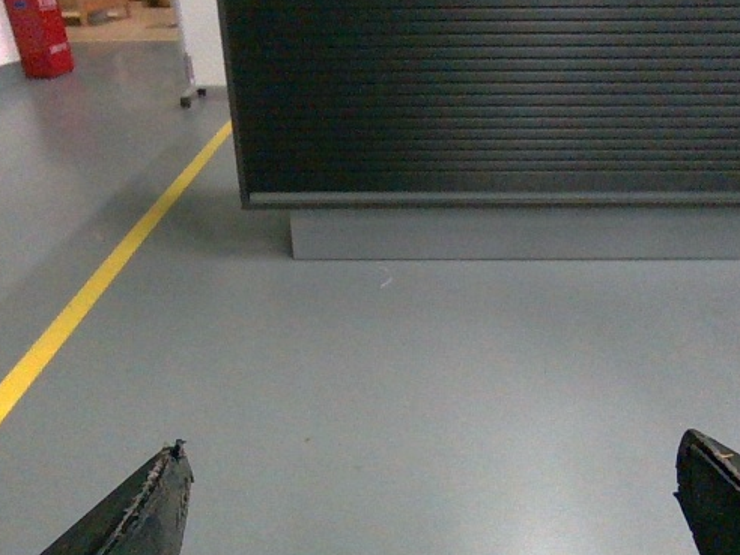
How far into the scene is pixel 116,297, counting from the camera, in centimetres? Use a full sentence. Pixel 116,297 appears at a camera distance of 130.0 centimetres.
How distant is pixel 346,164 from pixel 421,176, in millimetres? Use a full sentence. distance from pixel 421,176 to pixel 346,164 is roughly 162 millimetres
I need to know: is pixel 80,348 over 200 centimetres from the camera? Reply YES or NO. NO.
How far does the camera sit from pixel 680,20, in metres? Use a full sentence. In this image, the depth of pixel 680,20 is roughly 1.162 metres.
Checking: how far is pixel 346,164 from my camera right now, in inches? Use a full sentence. Seen from the camera, pixel 346,164 lies at a depth of 51.2 inches.
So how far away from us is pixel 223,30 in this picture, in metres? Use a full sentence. In camera coordinates, pixel 223,30 has a depth of 1.197 metres.
